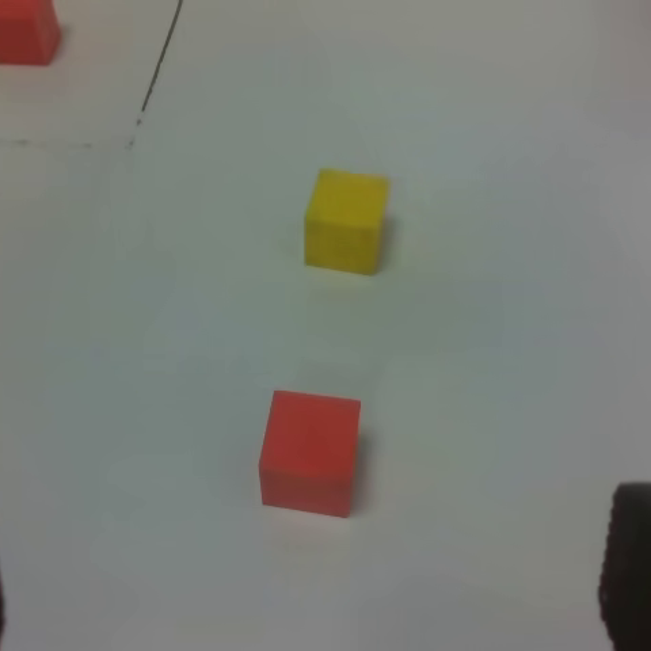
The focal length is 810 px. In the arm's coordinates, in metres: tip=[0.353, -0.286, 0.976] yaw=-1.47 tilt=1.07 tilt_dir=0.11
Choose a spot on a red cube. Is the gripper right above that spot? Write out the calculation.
Red cube: pixel (311, 452)
Going straight down, the gripper lands: below the picture
Gap right in the picture ~ 0.014 m
Gap up in the picture ~ 0.130 m
Picture right, in the arm's axes = (cos(yaw), sin(yaw)) = (cos(-1.47), sin(-1.47)) = (0.101, -0.995)
Picture up, in the arm's axes = (-sin(yaw), cos(yaw)) = (0.995, 0.101)
Move = gap right * picture right + gap up * picture up = 0.014 * (0.101, -0.995) + 0.130 * (0.995, 0.101) = (0.131, -0.001) m
Goal = tip + move = (0.353, -0.286) + (0.131, -0.001) = (0.484, -0.287) m
Distance to move = sqrt(0.131**2 + (-0.001)**2) = 0.131 m
Lined up (within 0.02 m)? 0.131 >= 0.02, so no
